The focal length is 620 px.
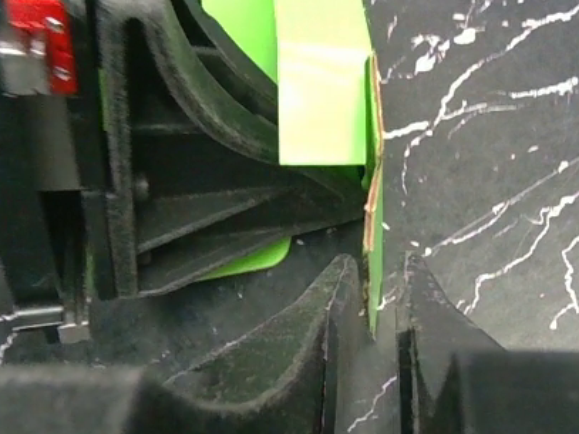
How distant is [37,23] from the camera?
0.108 m

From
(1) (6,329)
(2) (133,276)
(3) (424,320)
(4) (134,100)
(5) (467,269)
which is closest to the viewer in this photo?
(3) (424,320)

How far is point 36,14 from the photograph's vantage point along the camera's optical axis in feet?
0.351

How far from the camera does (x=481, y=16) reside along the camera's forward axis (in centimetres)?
24.4

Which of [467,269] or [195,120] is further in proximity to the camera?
[467,269]

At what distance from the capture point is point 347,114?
5.35 inches

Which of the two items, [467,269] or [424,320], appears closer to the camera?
[424,320]

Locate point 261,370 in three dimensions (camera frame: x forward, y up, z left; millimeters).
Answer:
(79, -19, 3)

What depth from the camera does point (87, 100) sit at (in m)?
0.122

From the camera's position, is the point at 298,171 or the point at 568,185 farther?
the point at 568,185

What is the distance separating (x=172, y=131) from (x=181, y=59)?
21mm

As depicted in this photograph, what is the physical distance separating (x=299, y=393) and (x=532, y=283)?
0.478ft

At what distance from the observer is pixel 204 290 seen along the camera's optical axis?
21.8 centimetres

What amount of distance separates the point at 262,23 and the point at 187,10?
0.110 meters

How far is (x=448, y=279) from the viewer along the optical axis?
0.660 ft

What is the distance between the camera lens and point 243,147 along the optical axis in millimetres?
152

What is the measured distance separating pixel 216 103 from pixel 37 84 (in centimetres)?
4.2

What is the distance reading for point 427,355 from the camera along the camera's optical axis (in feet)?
0.269

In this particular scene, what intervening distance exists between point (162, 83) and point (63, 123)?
0.022 metres

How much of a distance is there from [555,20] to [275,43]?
4.55 inches

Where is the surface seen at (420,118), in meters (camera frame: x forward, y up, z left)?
(0.230, 0.037, -0.050)

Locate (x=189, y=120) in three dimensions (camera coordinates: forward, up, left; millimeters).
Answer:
(145, 22, 22)

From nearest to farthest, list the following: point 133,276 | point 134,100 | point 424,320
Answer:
point 424,320 → point 134,100 → point 133,276
